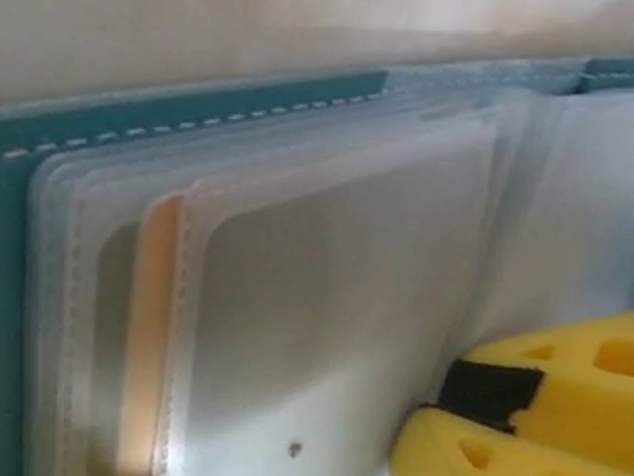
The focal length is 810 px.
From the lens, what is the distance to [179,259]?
3.12 inches

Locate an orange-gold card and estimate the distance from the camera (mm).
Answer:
(148, 347), 82 mm

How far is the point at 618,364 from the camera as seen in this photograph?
13.8 cm

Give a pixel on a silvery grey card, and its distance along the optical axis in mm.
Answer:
(329, 347), 106 mm

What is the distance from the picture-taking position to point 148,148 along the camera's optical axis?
7.8 centimetres

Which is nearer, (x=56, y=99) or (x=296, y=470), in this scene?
(x=56, y=99)

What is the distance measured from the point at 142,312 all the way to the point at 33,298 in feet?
0.035

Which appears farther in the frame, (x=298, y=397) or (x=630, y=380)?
(x=630, y=380)

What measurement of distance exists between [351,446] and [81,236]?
6.6 cm

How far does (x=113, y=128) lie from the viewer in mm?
78

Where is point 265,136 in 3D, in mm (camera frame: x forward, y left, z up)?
(87, 6, 11)

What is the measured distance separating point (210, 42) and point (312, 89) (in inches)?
0.59

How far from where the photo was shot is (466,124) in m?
0.106

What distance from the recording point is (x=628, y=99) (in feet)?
0.429

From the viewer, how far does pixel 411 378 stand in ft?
0.417

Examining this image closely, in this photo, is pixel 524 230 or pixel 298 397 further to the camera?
pixel 524 230

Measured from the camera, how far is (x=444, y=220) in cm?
11.2

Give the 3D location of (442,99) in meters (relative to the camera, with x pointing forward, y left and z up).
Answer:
(0.106, -0.016, 0.018)
